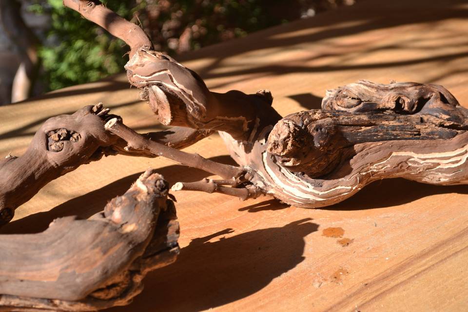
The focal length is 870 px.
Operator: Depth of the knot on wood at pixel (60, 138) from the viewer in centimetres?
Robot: 56.6
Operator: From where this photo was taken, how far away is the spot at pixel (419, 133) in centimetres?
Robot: 56.5
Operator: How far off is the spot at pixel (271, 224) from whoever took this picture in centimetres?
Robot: 57.5
